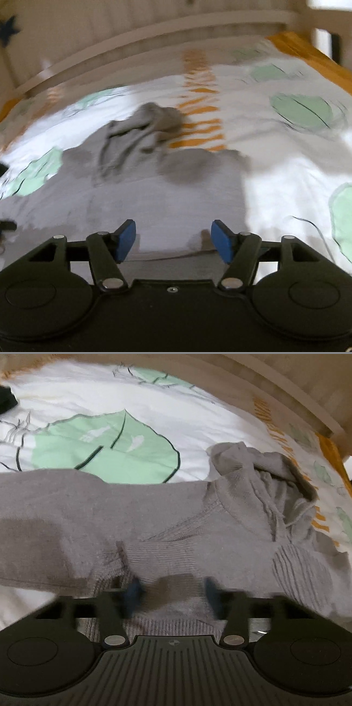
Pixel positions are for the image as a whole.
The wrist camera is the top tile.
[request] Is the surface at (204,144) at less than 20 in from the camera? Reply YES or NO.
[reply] YES
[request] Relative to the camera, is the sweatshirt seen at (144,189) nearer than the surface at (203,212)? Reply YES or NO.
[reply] NO
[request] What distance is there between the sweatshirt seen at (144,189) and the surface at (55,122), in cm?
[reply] 61.0 cm
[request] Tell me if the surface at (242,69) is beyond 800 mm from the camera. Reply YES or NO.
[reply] NO
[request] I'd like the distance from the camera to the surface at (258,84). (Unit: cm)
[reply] 43.2 cm
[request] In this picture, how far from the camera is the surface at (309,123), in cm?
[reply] 28.6 cm
